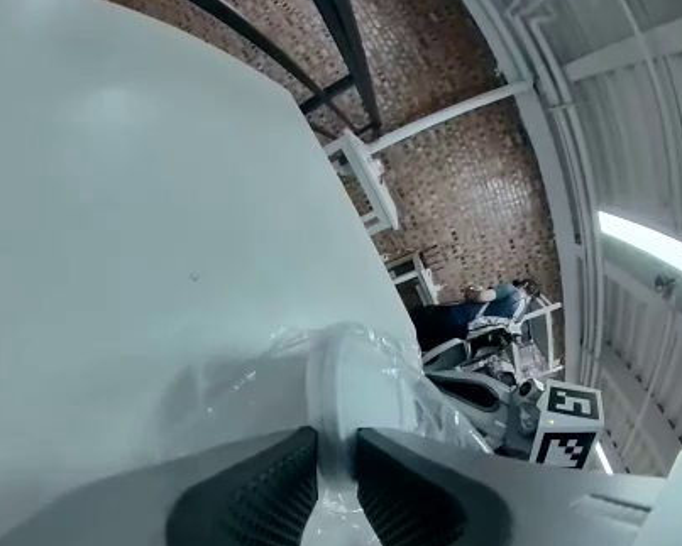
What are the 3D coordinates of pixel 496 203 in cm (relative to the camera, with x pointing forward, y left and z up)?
(248.4, -165.1, 77.1)

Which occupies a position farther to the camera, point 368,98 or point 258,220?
point 368,98

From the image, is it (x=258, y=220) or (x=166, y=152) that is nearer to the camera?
(x=166, y=152)

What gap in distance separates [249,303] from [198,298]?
0.115 ft

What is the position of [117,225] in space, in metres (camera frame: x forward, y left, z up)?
(0.087, 0.093, 0.022)

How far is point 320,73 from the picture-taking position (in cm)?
237.5

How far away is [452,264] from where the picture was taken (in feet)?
9.221

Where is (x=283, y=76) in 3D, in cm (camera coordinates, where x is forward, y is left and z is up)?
(244.0, 60.7, 216.0)

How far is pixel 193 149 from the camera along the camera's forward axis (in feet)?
0.491

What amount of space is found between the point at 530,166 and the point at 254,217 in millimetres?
3118

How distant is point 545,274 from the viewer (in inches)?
102.31

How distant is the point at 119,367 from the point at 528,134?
10.532 feet

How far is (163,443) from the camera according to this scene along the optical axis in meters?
0.068

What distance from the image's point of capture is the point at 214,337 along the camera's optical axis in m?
0.111

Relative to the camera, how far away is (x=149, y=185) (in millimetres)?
109

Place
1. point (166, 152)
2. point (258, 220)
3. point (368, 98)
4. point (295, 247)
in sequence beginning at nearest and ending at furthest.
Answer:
point (166, 152) → point (258, 220) → point (295, 247) → point (368, 98)

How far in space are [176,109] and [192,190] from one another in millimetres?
71

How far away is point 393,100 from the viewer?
7.752 feet

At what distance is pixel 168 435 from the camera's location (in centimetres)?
7.1

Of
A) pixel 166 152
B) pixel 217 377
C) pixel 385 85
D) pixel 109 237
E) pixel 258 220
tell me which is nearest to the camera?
pixel 109 237

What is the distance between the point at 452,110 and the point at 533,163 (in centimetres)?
102.2

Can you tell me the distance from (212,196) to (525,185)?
312.6cm

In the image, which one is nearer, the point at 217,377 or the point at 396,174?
the point at 217,377
